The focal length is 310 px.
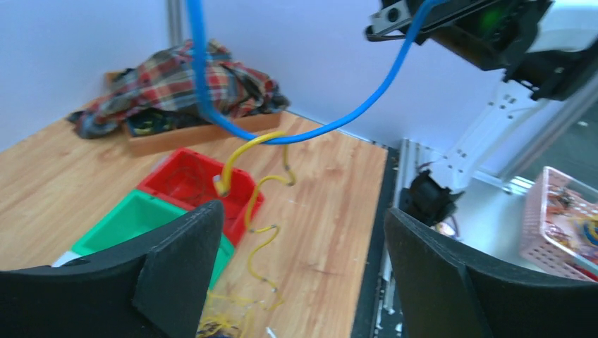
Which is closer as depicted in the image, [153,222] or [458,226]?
[153,222]

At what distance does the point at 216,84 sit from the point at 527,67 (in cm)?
52.4

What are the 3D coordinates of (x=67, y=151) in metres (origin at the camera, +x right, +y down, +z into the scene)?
(-0.467, -0.042, 0.593)

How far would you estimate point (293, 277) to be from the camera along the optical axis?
20.32 inches

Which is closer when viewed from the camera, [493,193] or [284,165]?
[284,165]

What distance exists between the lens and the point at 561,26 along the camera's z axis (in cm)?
30.2

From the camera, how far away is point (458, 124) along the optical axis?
810 millimetres

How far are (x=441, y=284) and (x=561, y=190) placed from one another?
3.044ft

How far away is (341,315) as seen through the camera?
488mm

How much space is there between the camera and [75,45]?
0.621 m

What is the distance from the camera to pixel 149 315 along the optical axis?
0.266 ft

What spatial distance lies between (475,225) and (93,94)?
0.941m

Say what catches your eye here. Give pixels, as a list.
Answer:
- blue cable [199, 57]
- yellow wire [237, 155]

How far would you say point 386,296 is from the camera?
1.733ft

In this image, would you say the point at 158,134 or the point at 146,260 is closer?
the point at 146,260

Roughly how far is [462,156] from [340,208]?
0.257m

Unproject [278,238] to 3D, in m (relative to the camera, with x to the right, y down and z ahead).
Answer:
(-0.048, 0.122, 0.562)

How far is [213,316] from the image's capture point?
0.446m
